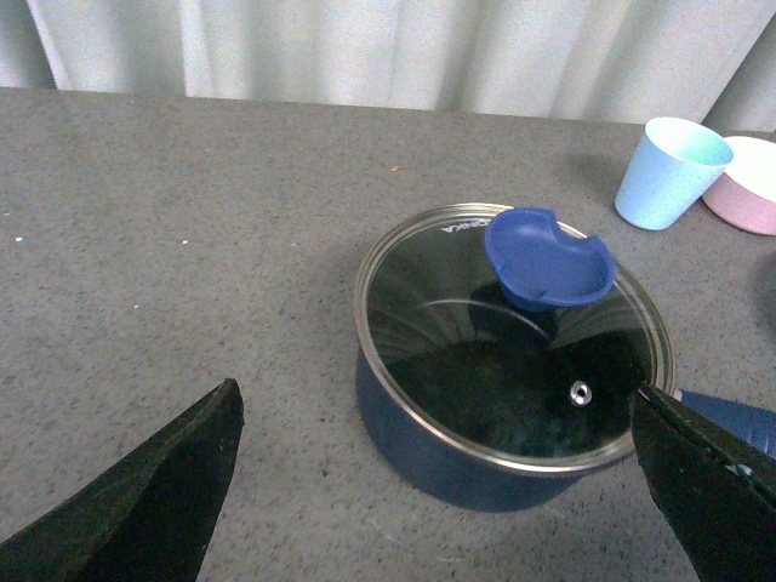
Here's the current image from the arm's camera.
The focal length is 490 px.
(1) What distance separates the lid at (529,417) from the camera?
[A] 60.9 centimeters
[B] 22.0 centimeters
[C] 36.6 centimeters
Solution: B
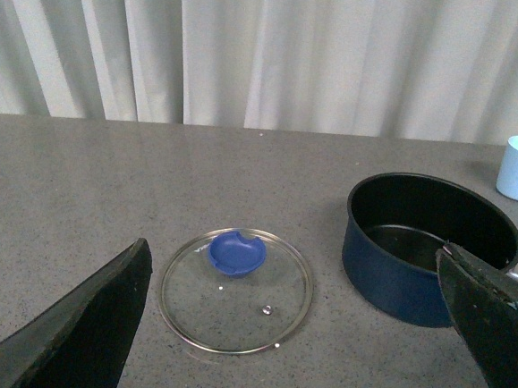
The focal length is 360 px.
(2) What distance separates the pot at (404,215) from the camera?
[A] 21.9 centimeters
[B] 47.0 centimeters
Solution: B
